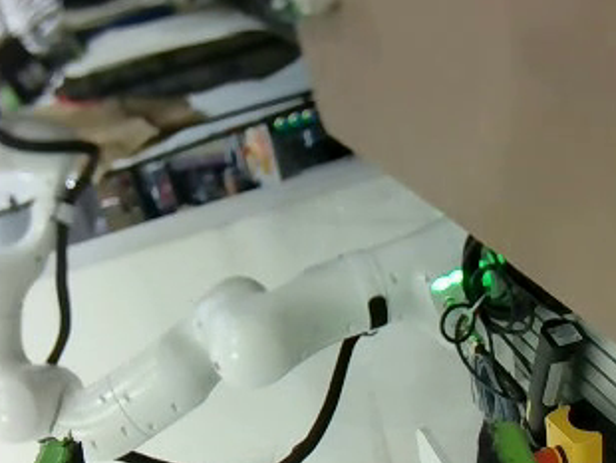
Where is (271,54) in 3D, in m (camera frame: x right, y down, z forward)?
(-0.077, -0.380, 1.548)

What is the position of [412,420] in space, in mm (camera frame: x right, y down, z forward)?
(258, 460, 1746)

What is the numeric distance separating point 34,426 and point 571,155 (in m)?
0.711

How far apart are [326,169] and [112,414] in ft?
3.499

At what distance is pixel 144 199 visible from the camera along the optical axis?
211.8cm

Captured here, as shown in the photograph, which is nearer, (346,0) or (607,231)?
(607,231)

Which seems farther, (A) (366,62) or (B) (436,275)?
(B) (436,275)

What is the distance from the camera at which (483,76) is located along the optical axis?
48.8cm

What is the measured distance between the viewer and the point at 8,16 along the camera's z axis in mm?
1560

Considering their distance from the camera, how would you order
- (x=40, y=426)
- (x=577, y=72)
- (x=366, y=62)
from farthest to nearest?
1. (x=40, y=426)
2. (x=366, y=62)
3. (x=577, y=72)

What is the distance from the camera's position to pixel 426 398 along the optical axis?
1.736 m

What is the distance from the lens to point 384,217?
5.505 ft

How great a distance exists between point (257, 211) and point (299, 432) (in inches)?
21.02

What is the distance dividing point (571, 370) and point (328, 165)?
3.799 feet

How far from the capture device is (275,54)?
1550mm

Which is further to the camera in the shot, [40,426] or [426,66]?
[40,426]

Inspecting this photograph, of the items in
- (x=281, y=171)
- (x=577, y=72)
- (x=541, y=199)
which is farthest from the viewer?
(x=281, y=171)

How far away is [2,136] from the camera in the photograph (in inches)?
35.52

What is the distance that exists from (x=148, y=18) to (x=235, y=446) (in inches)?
39.92

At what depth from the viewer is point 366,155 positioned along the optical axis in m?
0.893

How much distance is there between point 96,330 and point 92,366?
93 millimetres

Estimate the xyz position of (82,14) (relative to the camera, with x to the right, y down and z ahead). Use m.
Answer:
(-0.510, -0.495, 1.574)

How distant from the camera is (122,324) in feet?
5.409
